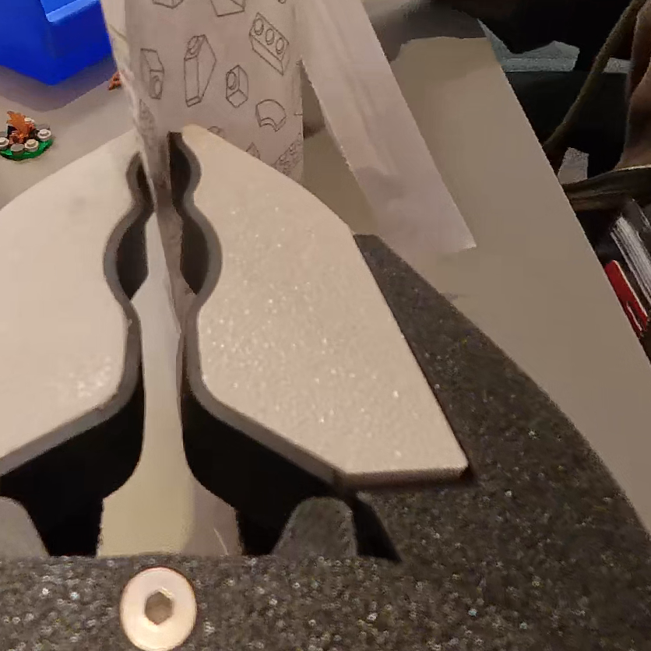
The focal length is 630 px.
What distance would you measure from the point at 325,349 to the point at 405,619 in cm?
3.1

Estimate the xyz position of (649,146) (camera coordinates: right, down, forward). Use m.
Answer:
(0.146, -0.089, 0.330)

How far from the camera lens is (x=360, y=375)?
0.080 meters

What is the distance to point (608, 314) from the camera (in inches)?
11.11

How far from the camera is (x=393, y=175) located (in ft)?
0.715

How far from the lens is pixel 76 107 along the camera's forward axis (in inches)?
13.67

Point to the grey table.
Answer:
(468,244)

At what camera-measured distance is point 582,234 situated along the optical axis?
31.1cm

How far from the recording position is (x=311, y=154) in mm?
334

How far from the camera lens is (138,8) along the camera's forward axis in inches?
4.03

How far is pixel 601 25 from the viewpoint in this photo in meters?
0.451

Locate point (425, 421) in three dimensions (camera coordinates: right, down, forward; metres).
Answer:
(0.010, 0.009, 0.078)
